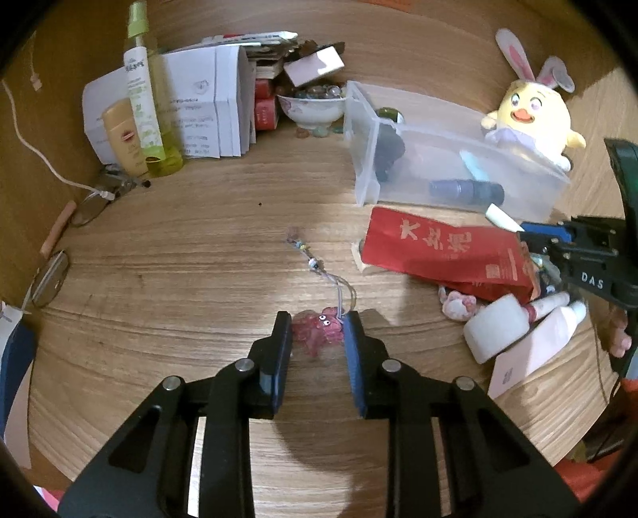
Is pixel (385, 373) nearer than 200 millimeters to the camera or not? Answer yes or no.
yes
What distance is pixel (262, 139) from the camera at in mm?
Approximately 288 millimeters.
How far off is pixel (432, 148) from whoever took this picture in mm?
Roughly 158 millimeters from the viewpoint.
Is it pixel (122, 261) or pixel (299, 440) that's farther from the camera?
Pixel (122, 261) is farther.
Give me the range from the camera to pixel (184, 300). I need it in mm.
It's roughly 139 millimeters from the lens.
What distance is pixel (421, 361) from the camera at in mm?
Close to 120 millimeters.
